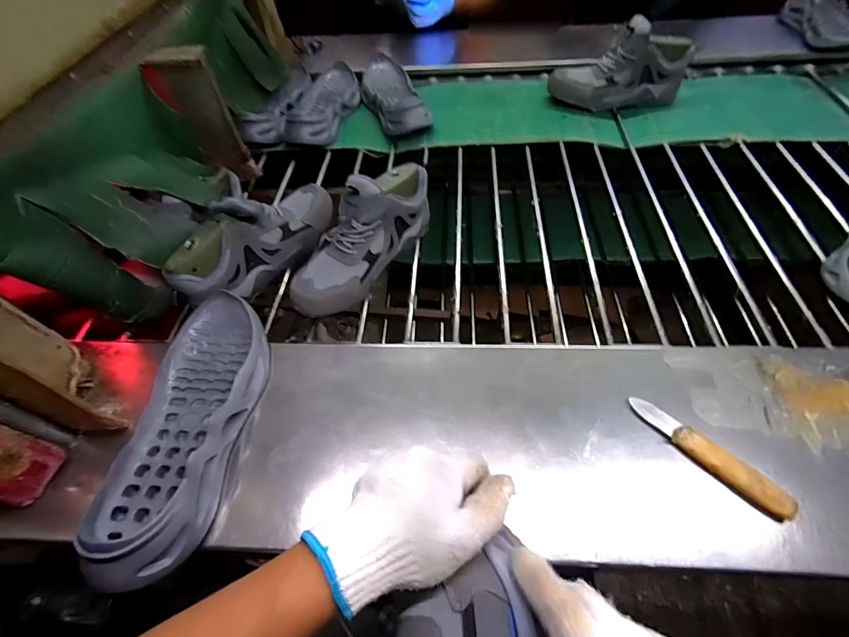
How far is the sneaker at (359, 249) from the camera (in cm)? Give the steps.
Edges: (411, 163), (325, 316)
Real size parallel to the image plane ≈ 26.4 cm
Size in pixels = sqrt((411 - 325)^2 + (316 - 163)^2) = 176 px
Focal length ≈ 390 px
Distance = focal length * real size / size in pixels = 390 * 26.4 / 176 = 58.5 cm
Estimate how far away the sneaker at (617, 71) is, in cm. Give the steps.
Edges: (578, 108), (684, 37)
Real size parallel to the image plane ≈ 27.4 cm
Size in pixels = sqrt((684 - 578)^2 + (108 - 37)^2) = 128 px
Distance = focal length * real size / size in pixels = 390 * 27.4 / 128 = 83.5 cm
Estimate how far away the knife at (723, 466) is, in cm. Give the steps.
Edges: (629, 397), (795, 516)
Real size parallel to the image plane ≈ 21.3 cm
Size in pixels = sqrt((795 - 629)^2 + (516 - 397)^2) = 204 px
Distance = focal length * real size / size in pixels = 390 * 21.3 / 204 = 40.7 cm
